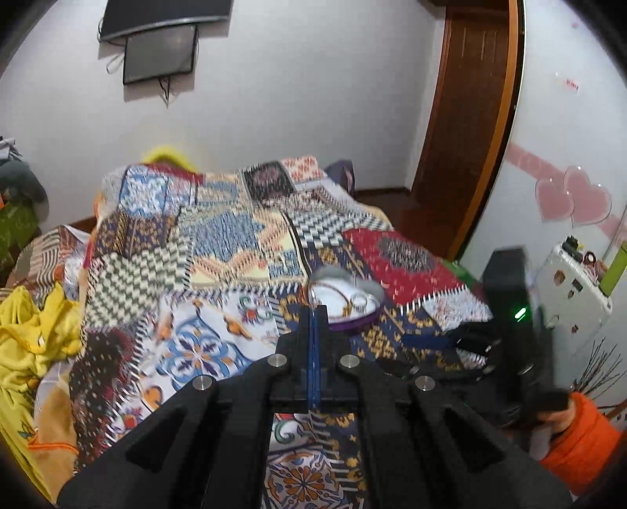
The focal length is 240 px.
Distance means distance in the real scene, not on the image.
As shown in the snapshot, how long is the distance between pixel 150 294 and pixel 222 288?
0.124 meters

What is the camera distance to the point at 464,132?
1.461 meters

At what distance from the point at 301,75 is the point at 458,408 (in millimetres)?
1595

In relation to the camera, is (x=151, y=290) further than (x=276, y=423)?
Yes

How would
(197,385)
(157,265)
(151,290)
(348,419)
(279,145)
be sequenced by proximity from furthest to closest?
(279,145) > (157,265) > (151,290) > (348,419) > (197,385)

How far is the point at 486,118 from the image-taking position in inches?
48.86

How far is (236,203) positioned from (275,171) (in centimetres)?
25.5

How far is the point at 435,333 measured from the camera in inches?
10.37

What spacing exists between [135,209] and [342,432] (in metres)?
0.601

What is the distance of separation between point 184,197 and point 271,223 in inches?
11.64

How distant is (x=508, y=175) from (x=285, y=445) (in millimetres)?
1298

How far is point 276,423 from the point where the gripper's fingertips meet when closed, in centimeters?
11.3

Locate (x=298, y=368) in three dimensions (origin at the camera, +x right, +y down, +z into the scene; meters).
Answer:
(-0.006, 0.041, 0.077)

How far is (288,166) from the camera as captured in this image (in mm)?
793

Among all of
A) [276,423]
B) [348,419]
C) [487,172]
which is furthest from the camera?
[487,172]

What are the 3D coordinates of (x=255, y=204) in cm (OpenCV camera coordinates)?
(-16.3, -13.1, 64.6)

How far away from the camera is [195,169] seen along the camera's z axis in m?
1.243

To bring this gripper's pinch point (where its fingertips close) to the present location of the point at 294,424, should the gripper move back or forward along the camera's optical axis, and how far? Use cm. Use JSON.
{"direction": "forward", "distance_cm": 3.0}

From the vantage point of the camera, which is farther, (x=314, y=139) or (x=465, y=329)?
(x=314, y=139)

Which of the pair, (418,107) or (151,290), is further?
(418,107)

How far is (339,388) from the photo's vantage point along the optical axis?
0.069 m

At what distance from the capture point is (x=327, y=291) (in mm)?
303

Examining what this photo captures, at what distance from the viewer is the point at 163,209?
501 mm

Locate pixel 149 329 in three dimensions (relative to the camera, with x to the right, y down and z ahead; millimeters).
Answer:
(-201, 95, 234)

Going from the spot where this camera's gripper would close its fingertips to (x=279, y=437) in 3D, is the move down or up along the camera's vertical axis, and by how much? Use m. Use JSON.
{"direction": "down", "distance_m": 0.114}

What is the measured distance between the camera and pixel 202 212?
0.520 meters

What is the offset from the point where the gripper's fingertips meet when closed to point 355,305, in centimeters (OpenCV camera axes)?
(5.0, 2.9, 15.4)
